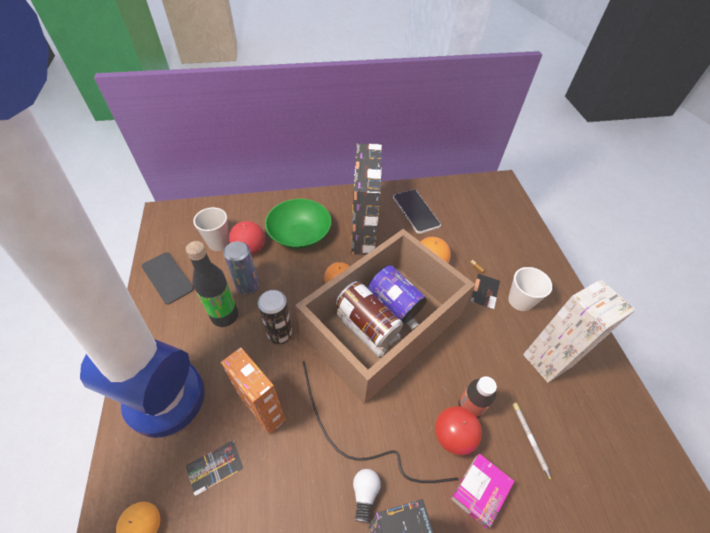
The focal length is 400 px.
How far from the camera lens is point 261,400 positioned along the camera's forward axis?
24.29 inches

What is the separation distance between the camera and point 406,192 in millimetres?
1135

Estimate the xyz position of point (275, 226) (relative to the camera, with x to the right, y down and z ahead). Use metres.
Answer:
(-0.202, -0.103, 1.026)

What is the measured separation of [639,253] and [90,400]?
2345 mm

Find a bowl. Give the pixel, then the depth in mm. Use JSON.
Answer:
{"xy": [298, 223], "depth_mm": 1056}

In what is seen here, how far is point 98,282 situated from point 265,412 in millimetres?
327

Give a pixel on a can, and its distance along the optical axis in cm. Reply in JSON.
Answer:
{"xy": [369, 314], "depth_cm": 73.9}

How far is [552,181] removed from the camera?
2.17 m

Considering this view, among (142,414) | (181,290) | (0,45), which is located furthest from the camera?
(181,290)

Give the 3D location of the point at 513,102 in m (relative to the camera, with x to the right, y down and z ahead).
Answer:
(0.446, -0.461, 1.137)

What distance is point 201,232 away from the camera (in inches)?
36.70

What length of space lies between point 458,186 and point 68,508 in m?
1.49

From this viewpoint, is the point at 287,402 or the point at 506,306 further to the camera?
the point at 506,306

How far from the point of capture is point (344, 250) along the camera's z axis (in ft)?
3.31

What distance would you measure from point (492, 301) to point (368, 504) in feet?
1.66

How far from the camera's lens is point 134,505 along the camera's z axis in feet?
2.06

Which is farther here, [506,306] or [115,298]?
[506,306]

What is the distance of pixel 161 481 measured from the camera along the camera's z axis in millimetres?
689

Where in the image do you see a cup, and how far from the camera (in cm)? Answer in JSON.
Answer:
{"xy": [530, 285], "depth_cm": 92.8}

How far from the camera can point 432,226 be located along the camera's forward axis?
1.06 m
